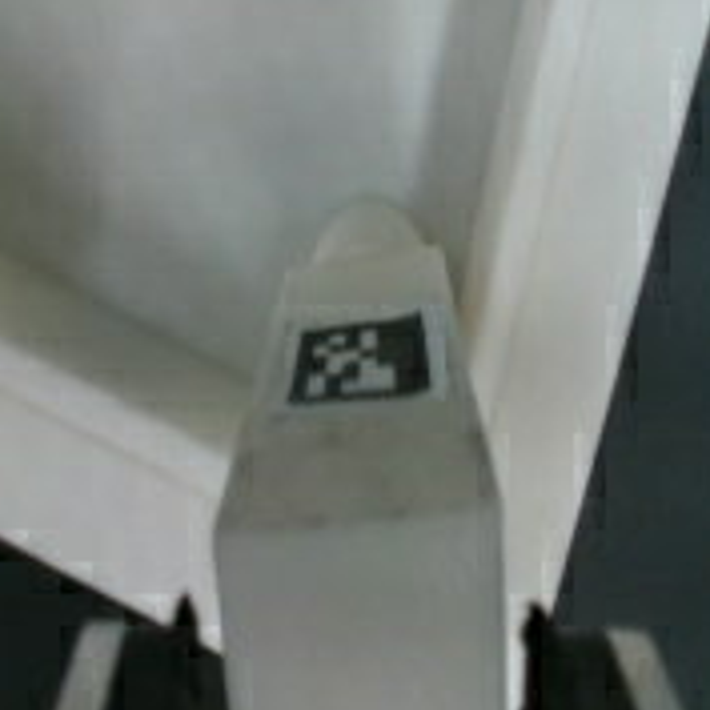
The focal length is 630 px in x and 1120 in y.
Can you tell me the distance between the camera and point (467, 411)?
0.078 m

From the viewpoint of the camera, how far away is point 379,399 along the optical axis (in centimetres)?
8.2

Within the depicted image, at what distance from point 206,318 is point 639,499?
112 mm

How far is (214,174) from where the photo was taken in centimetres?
14.9

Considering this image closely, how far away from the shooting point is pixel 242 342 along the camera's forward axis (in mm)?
156

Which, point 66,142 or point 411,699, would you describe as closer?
point 411,699

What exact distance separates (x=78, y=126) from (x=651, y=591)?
0.158 meters

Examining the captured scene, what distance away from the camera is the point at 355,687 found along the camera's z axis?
68 millimetres

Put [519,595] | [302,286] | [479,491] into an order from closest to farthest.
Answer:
[479,491] → [302,286] → [519,595]

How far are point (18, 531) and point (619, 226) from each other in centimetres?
13.1

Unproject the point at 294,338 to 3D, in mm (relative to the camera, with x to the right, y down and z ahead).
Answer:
(-9, -1, 99)

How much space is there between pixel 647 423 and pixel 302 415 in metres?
0.112

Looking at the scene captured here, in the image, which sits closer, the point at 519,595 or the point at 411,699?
the point at 411,699

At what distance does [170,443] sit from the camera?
0.441 ft

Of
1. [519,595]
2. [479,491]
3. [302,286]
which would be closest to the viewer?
[479,491]

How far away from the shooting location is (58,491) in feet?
0.449

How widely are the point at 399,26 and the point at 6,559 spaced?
13.3 cm

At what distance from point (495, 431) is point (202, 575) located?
0.215ft

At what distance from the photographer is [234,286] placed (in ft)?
0.505

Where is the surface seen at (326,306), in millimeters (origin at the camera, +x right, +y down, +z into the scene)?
(-5, -5, 108)

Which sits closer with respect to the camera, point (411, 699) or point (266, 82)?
point (411, 699)

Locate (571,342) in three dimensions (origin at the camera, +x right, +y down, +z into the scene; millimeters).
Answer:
(42, -1, 127)

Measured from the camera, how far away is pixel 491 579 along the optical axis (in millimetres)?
66
